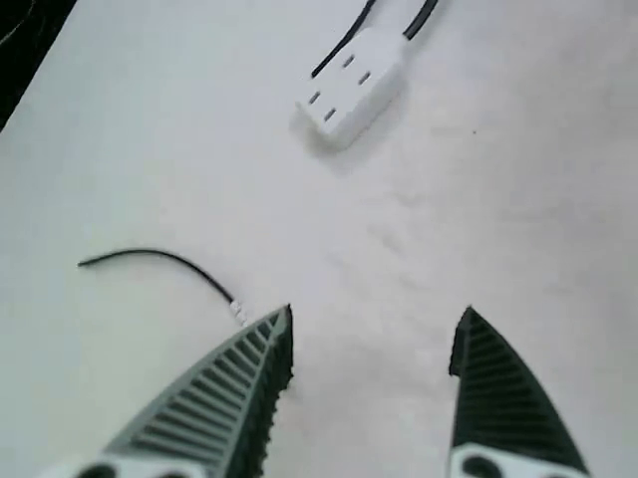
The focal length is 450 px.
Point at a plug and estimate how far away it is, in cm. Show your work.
Pixel: (342, 100)
Opposite edges: (314, 127), (404, 37)
Size in pixels = √((404 - 314)² + (127 - 37)²) = 127 px
Physical size ≈ 6.4 cm
Depth = focal length · physical size / size in pixels = 450 · 6.4 / 127 = 22.7 cm
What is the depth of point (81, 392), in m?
0.291
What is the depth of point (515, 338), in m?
0.189
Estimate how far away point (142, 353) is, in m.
0.272
